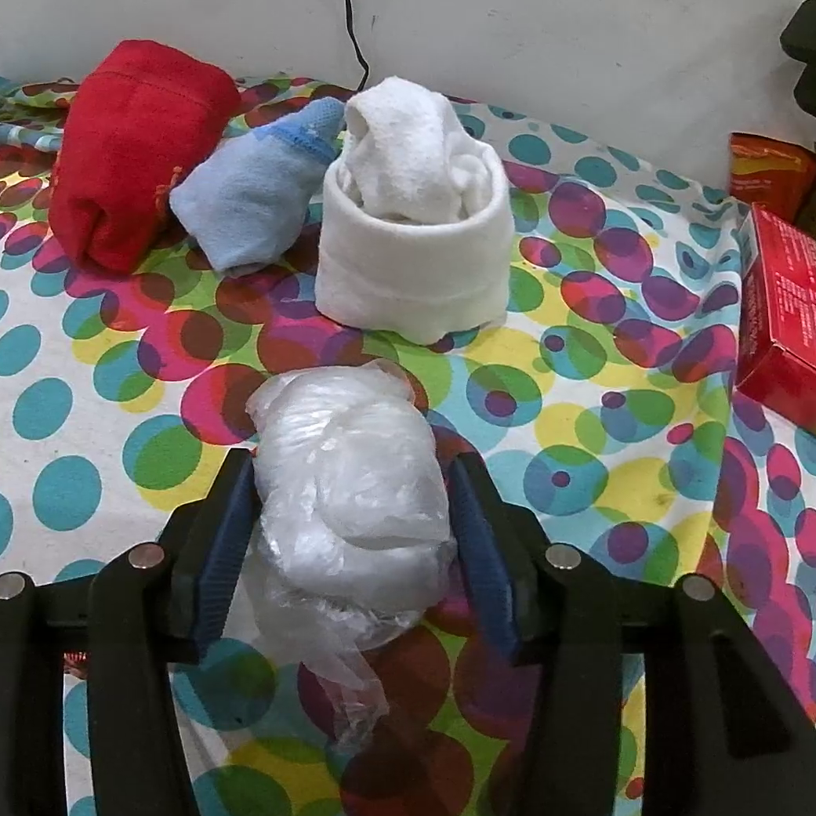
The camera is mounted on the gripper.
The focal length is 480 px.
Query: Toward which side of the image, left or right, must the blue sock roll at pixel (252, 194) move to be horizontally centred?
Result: Right.
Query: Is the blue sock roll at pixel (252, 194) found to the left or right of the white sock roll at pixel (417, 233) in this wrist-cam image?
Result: Left.
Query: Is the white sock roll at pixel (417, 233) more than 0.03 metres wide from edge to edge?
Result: Yes.
